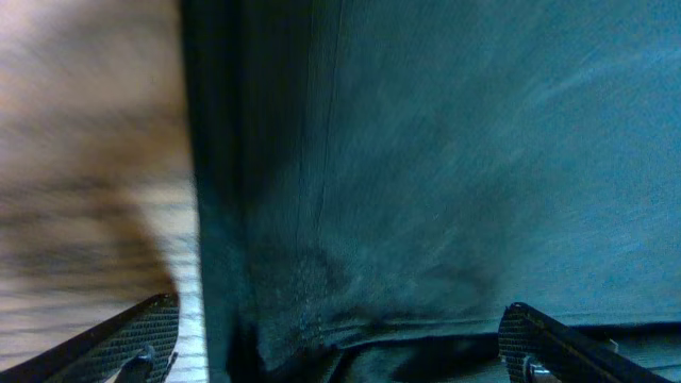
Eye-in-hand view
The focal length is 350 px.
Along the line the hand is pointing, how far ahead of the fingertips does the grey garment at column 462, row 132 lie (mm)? 23
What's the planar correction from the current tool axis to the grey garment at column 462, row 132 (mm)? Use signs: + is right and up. (35, 45)
